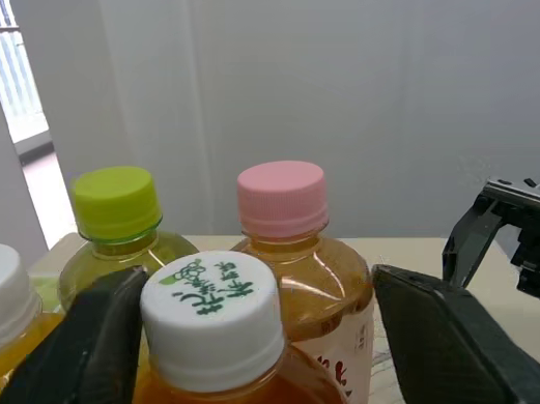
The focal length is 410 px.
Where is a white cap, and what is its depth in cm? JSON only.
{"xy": [209, 317], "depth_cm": 7.8}
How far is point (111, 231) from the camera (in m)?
0.13
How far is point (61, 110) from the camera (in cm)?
87.2
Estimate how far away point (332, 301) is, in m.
0.13
